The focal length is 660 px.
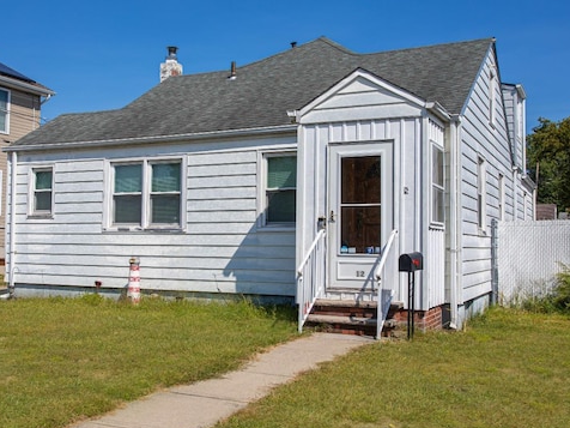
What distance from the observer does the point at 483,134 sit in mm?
11694

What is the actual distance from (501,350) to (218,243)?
5.16 meters

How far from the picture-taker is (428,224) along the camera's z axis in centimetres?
853

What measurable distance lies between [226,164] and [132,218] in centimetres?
224

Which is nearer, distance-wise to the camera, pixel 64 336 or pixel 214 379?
pixel 214 379

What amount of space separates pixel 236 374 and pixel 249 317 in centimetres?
355

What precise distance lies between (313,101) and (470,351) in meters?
3.94

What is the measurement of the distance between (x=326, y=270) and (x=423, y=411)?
4198 millimetres

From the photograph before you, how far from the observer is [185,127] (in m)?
11.7

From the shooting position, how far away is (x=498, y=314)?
11.4 metres

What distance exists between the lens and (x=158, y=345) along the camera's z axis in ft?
24.3

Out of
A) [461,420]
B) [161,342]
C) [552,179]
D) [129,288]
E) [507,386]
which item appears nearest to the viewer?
[461,420]

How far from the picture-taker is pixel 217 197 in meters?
11.3

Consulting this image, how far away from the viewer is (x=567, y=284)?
37.5ft

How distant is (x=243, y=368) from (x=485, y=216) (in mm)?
6745

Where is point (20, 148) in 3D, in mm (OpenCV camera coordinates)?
(-5336, -1332, 13066)

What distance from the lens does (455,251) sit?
9.41 metres

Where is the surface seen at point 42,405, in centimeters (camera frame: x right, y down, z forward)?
(-183, 145, 487)

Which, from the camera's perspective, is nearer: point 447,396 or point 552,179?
point 447,396

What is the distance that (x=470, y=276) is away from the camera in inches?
408

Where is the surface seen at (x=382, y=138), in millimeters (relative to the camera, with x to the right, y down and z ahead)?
(1304, -1010, 8867)

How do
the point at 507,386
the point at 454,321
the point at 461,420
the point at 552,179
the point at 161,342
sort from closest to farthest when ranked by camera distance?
1. the point at 461,420
2. the point at 507,386
3. the point at 161,342
4. the point at 454,321
5. the point at 552,179

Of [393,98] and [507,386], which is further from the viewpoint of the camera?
[393,98]
